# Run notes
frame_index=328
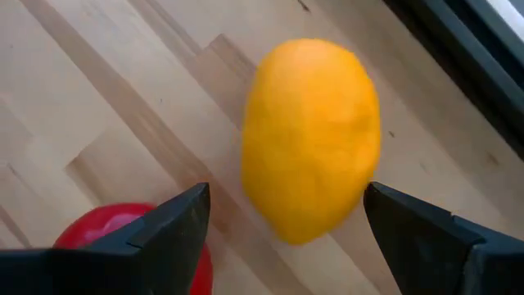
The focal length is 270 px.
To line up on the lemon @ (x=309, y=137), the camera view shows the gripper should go up.
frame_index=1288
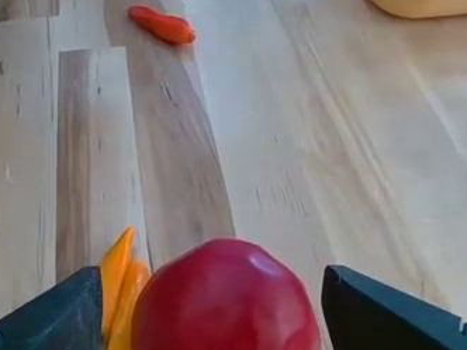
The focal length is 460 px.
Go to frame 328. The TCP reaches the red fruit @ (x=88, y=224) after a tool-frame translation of 8.1 cm to the left, 0.9 cm down and 1.0 cm back.
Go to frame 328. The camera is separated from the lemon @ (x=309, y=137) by 9.6 cm.
